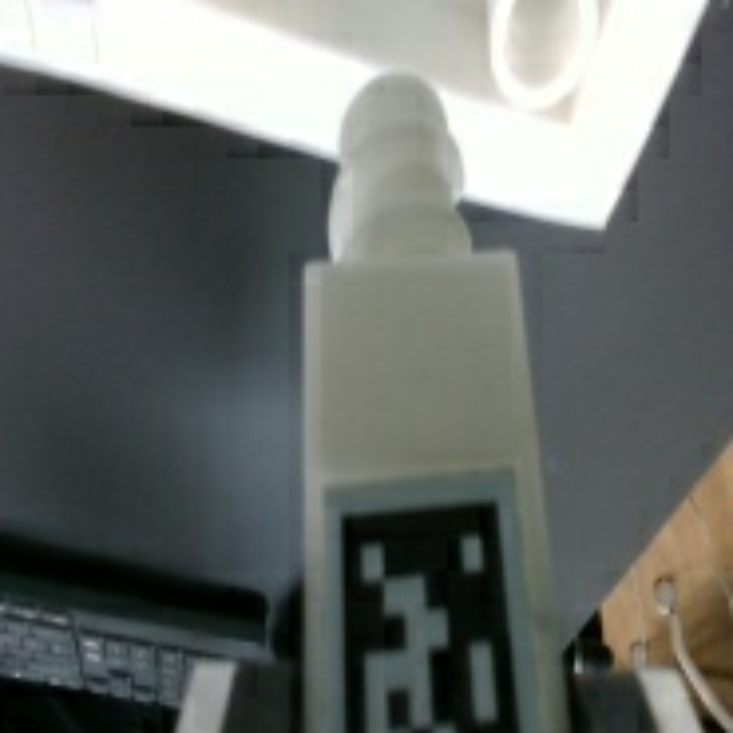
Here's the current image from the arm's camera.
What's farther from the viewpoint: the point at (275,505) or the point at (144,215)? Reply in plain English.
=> The point at (275,505) is farther.
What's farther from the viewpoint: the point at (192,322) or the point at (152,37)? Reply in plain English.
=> The point at (192,322) is farther.
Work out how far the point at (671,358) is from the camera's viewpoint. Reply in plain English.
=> It's 32.9 cm away.
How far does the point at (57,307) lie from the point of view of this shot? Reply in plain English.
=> That's 32.6 cm.
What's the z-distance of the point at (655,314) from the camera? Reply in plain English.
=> Its depth is about 31.2 cm.
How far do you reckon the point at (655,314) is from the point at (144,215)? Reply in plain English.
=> Estimated: 25.0 cm.
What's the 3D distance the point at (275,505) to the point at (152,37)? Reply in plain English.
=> About 24.5 cm, straight-line.
